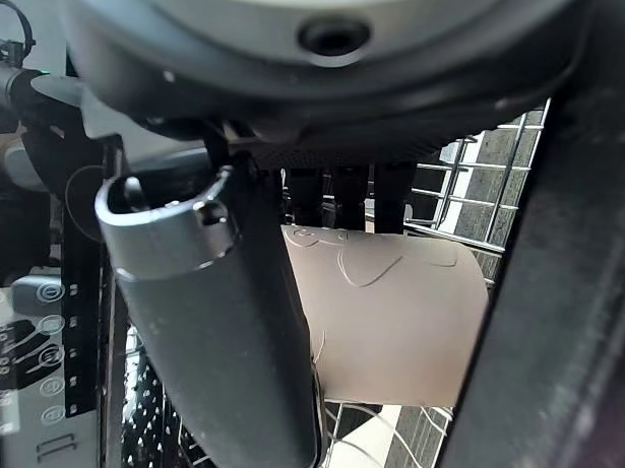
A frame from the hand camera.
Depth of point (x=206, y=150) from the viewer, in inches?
about 2.4 inches
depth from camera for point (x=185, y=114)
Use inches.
about 2.3 inches
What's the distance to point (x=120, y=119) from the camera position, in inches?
about 2.5 inches
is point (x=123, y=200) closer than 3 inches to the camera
yep
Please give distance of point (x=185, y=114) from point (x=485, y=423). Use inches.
about 3.7 inches
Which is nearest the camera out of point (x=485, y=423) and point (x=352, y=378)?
point (x=485, y=423)
